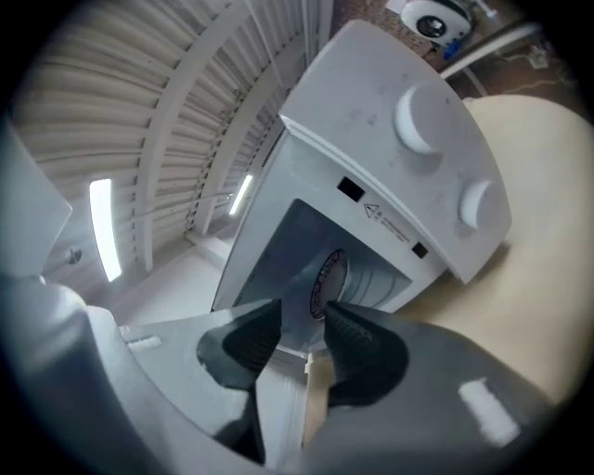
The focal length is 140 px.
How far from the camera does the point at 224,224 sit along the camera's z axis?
159.70 inches

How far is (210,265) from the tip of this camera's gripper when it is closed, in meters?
3.47

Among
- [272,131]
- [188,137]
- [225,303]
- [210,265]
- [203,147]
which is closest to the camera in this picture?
[225,303]

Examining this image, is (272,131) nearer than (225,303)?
No

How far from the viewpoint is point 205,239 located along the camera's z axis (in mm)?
3045

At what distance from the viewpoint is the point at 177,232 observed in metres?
2.49

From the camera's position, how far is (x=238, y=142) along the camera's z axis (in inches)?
87.89

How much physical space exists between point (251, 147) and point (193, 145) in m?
2.01

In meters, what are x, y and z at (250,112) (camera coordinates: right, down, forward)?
(-0.910, -2.229, 1.994)

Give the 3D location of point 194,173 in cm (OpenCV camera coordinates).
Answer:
(-193.9, -114.2, 209.8)

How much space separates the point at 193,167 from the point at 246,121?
49.95 inches

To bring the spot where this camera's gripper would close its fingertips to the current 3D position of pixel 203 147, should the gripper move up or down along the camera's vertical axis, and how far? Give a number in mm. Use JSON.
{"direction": "up", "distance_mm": 1584}

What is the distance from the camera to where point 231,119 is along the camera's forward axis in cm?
202.7

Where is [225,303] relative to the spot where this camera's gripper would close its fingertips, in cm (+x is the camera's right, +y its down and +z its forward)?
(-10.7, 5.2, 8.2)

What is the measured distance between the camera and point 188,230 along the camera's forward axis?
2866mm

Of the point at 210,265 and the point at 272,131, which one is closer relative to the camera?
the point at 210,265

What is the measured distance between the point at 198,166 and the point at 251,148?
1.84m

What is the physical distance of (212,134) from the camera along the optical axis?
188.2 cm

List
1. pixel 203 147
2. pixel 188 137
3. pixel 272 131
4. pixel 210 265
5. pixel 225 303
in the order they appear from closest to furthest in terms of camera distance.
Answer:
pixel 225 303, pixel 188 137, pixel 203 147, pixel 210 265, pixel 272 131

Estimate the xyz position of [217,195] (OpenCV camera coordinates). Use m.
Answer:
(-1.777, -0.861, 2.715)

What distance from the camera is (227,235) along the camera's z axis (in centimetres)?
402.1

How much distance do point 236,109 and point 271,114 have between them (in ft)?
4.79

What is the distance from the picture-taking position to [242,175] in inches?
156.18

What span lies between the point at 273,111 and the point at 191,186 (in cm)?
281.5

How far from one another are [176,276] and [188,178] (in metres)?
1.84
